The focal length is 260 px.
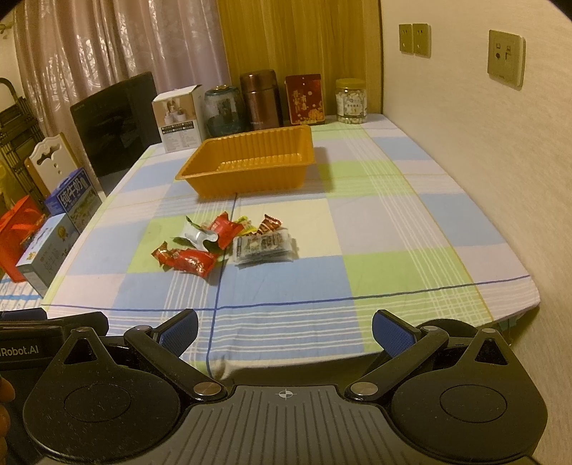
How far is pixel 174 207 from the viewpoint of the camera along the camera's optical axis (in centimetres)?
52.2

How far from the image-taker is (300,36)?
0.641 metres

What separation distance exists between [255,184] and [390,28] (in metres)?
0.662

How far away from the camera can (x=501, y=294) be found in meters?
0.277

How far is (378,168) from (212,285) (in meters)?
0.420

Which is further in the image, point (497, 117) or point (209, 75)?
point (209, 75)

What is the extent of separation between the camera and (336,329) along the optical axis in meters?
0.291

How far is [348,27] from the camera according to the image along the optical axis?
616 mm

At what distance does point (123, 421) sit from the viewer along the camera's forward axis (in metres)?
0.040

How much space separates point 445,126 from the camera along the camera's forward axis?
477 mm

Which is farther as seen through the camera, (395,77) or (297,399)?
(395,77)

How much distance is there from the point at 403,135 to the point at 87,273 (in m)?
0.846

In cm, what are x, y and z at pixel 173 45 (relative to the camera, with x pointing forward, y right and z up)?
(120.4, -69.8, 125.7)

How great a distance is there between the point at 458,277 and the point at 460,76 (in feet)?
1.301

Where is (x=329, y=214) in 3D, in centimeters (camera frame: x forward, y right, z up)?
(44.4, 7.2, 5.6)

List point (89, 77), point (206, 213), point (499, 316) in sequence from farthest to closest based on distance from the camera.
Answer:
point (89, 77)
point (206, 213)
point (499, 316)

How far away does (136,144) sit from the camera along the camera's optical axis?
91.0 centimetres
